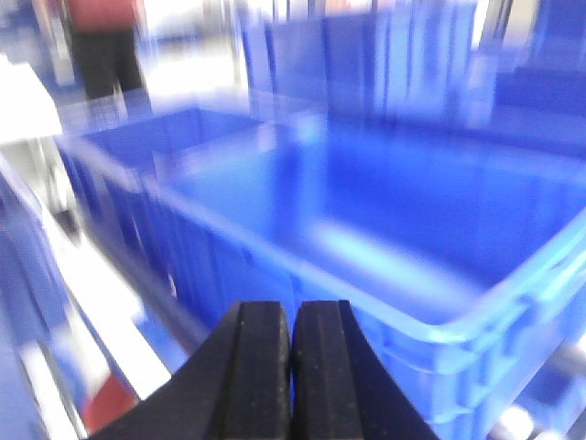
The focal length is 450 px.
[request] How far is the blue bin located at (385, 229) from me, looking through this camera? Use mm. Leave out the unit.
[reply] 664
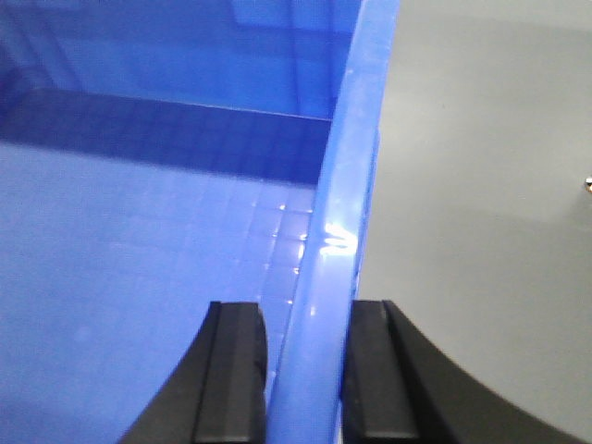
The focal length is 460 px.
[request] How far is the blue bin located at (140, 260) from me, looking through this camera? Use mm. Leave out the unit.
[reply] 294
